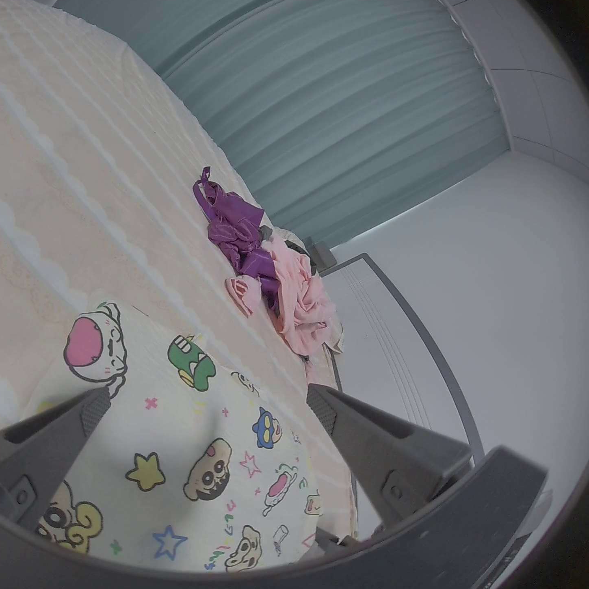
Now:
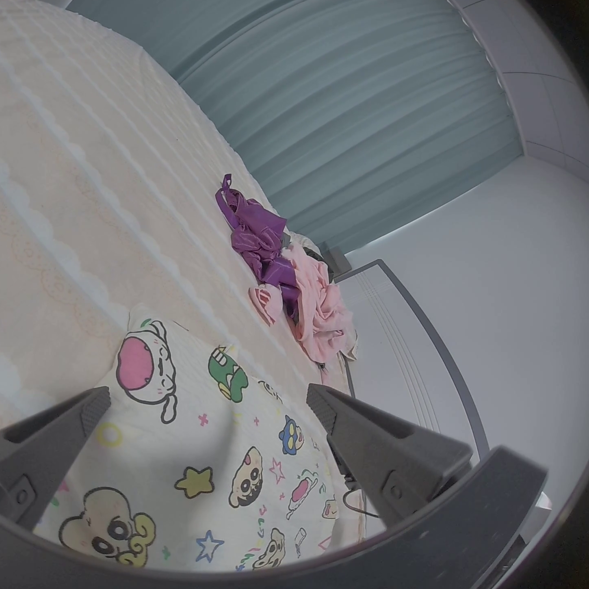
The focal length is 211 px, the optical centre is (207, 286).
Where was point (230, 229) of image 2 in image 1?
[206, 220]
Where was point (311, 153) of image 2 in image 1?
[295, 149]
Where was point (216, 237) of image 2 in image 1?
[191, 227]
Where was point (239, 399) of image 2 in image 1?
[204, 388]
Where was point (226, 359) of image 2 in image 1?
[190, 346]
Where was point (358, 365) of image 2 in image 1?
[343, 358]
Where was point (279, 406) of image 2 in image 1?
[253, 398]
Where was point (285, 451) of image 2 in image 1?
[260, 445]
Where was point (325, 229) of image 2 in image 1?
[310, 224]
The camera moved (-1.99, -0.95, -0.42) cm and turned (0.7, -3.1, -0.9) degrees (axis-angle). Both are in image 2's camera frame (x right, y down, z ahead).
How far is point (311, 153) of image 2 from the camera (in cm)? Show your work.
In image 1: (295, 149)
Lens distortion: too large to triangulate
Estimated depth ≈ 112.5 cm
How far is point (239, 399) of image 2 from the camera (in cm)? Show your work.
In image 1: (204, 388)
Lens distortion: too large to triangulate
Estimated depth ≈ 14.9 cm
